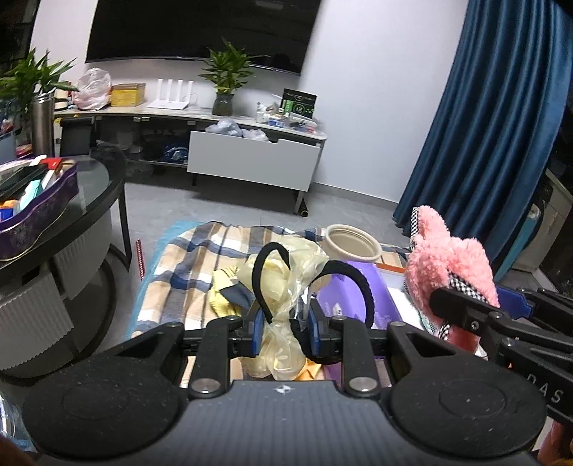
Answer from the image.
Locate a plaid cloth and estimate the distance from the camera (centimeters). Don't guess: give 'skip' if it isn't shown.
(186, 272), 32.3 cm
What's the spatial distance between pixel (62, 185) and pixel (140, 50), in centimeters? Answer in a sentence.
The straight-line distance between pixel (62, 185) and pixel (140, 50) is 115.1 cm.
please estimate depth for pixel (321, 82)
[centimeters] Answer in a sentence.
Looking through the camera, pixel (321, 82) is about 112.2 cm away.
